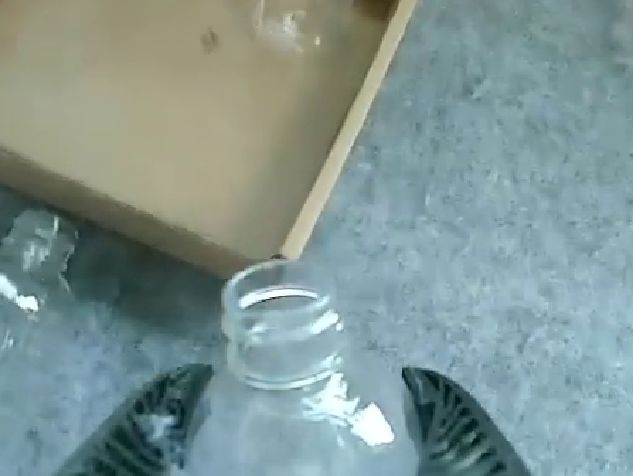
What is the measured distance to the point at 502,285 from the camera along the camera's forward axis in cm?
24.1

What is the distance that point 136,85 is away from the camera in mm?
249

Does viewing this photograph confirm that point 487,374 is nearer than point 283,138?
Yes

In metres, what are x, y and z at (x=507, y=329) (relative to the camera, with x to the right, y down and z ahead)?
(0.071, 0.034, 0.234)

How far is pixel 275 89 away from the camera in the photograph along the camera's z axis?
25.8 centimetres

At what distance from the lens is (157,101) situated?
0.25 meters

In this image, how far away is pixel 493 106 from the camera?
0.902ft

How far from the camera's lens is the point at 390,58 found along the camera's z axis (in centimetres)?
22.2

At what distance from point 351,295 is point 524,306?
0.07 metres

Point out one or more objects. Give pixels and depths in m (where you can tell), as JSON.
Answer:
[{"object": "cardboard box", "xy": [340, 159], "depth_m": 0.202}, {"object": "upright clear bottle", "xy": [282, 415]}]

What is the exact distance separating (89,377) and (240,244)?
0.07 meters

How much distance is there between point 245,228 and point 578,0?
203 mm

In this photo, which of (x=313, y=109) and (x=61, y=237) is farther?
(x=313, y=109)

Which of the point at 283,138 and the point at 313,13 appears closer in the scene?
the point at 283,138

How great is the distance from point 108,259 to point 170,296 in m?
0.03

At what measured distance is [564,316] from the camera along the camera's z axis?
0.24 metres

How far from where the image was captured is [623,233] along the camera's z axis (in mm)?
260

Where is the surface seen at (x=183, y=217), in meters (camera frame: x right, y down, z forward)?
(-0.048, -0.007, 0.229)
